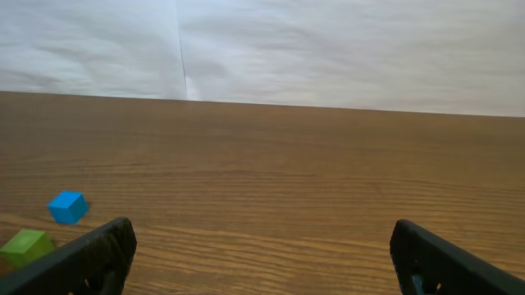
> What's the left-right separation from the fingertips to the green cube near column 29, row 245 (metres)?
Probably 0.229 metres left.
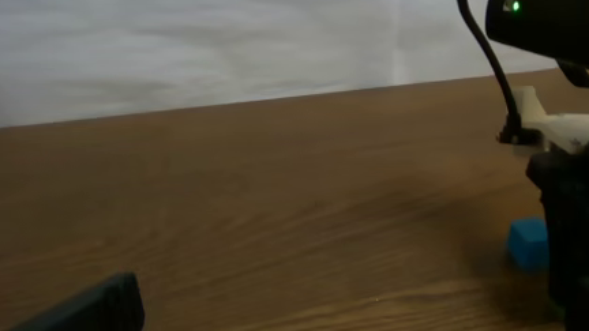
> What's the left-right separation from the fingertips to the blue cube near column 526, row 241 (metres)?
Probably 0.125 metres right.
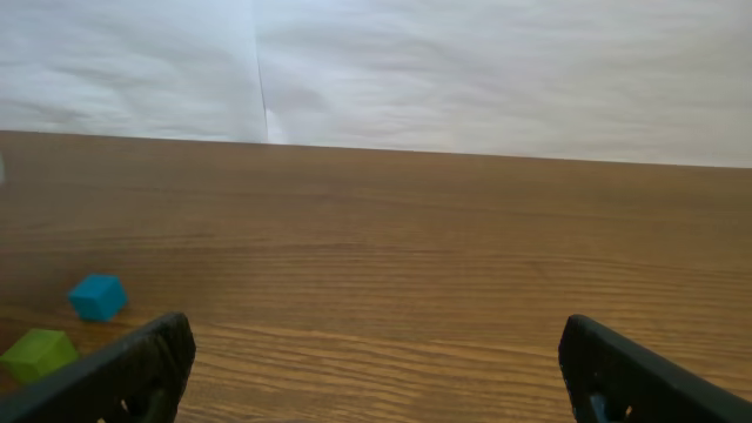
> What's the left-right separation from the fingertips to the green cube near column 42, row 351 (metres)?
Probably 0.229 metres left.
